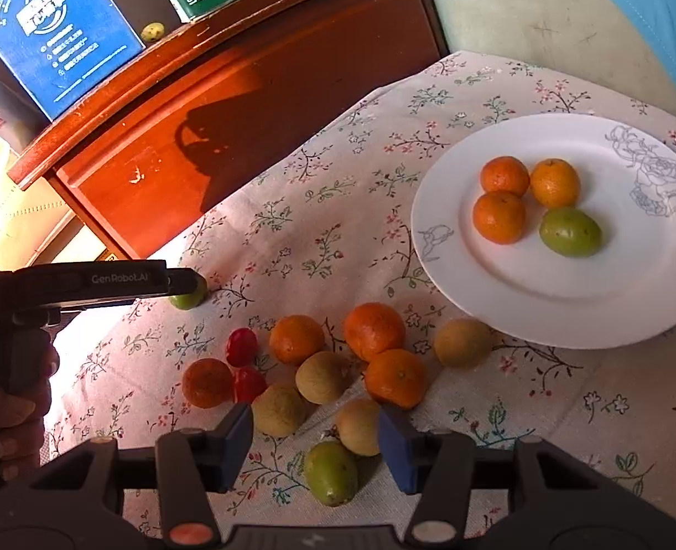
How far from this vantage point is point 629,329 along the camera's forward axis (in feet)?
0.53

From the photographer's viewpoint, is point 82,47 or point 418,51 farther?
point 418,51

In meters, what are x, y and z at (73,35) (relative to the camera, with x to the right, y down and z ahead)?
(-0.274, -0.268, 0.319)

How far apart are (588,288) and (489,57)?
0.32 meters

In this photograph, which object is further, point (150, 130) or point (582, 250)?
point (150, 130)

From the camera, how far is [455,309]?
224 millimetres

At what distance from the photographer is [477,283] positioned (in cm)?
21.6

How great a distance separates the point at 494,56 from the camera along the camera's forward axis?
386mm

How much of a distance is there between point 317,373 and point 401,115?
278 millimetres

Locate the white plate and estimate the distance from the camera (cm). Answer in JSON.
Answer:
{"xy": [566, 325], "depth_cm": 17.9}

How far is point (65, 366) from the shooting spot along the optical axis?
12.95 inches

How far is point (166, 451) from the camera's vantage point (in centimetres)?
7.8

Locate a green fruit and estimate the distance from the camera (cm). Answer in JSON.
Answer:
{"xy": [331, 472], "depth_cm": 16.7}

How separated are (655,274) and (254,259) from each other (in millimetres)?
281

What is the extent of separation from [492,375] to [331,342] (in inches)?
3.78

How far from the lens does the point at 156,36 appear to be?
40.6 cm

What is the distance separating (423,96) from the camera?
391 mm

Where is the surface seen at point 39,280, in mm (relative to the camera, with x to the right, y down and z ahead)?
(-141, -1, 159)

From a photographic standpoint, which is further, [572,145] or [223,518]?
[572,145]
